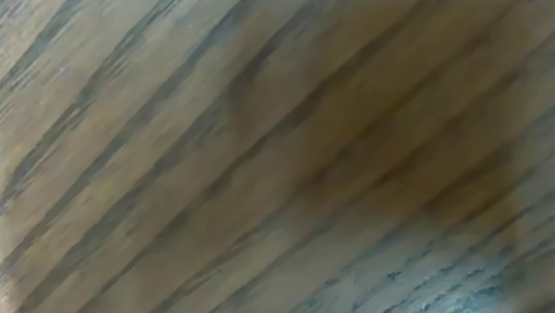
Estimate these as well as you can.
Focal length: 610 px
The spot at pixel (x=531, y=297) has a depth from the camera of 10.6 cm.
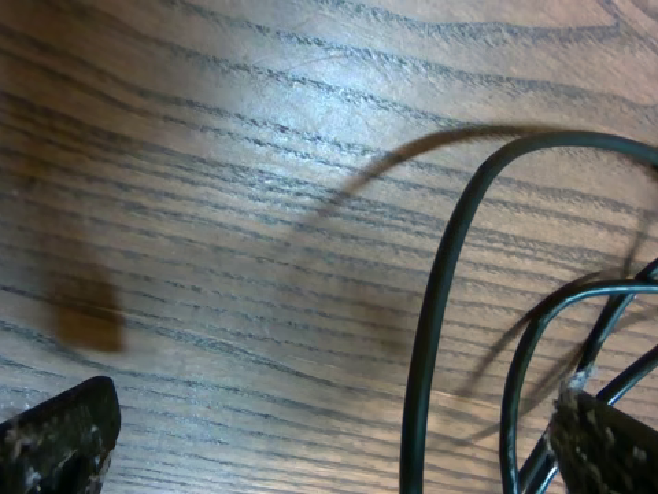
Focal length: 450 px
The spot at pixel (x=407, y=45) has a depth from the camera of 10.6 cm.
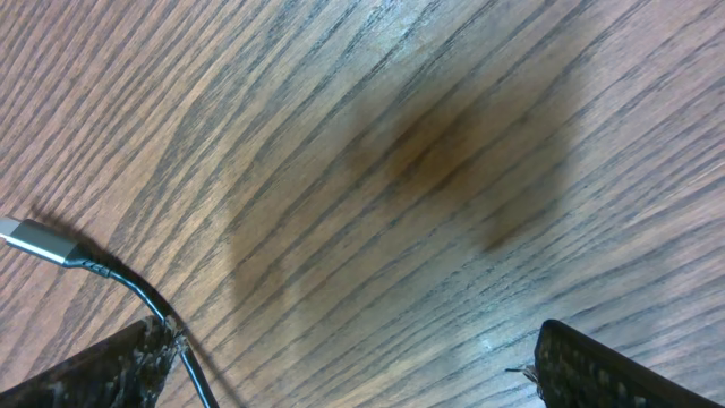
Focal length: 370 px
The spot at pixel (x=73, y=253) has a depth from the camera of 14.4 cm.
